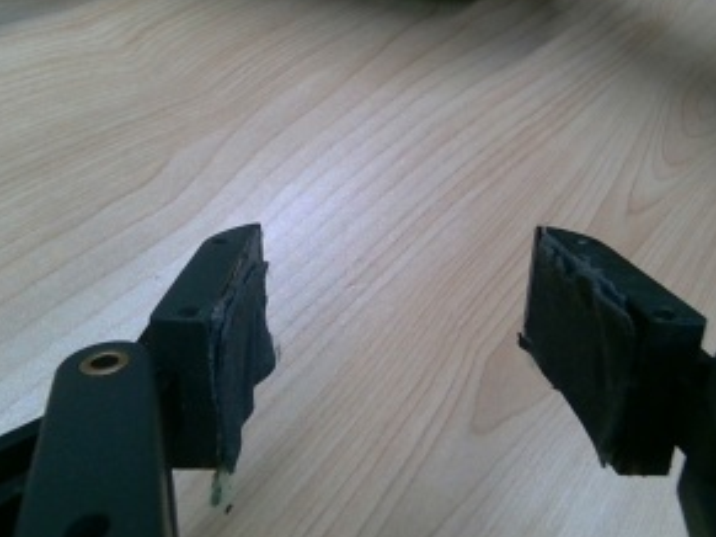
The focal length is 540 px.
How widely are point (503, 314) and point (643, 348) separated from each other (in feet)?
0.375

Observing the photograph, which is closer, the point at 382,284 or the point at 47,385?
the point at 47,385

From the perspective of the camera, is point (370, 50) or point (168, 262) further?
point (370, 50)

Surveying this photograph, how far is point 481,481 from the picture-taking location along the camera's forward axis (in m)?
0.158

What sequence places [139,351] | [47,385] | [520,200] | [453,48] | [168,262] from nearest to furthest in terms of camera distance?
[139,351] → [47,385] → [168,262] → [520,200] → [453,48]

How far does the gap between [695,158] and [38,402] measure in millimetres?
290

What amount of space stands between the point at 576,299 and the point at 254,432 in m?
0.094

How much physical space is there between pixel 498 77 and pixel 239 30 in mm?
117

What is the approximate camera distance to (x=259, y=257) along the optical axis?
98 mm

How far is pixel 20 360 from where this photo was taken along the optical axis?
0.134 meters

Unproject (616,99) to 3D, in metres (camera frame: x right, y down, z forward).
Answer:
(0.127, -0.083, 0.264)

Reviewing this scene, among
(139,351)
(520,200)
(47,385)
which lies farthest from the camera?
(520,200)

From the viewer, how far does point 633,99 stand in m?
0.269

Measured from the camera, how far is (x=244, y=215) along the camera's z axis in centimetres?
17.2

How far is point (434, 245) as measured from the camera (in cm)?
19.0

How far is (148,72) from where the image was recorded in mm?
185

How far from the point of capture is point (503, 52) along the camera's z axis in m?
0.253

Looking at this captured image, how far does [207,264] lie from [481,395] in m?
0.112

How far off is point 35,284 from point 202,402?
98mm

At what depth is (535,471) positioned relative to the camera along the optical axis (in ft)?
0.539

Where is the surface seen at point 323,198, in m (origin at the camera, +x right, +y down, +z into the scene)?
(-0.012, -0.024, 0.185)

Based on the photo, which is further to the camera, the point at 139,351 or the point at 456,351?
the point at 456,351

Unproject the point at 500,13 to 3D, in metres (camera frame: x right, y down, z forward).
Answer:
(0.072, -0.128, 0.267)
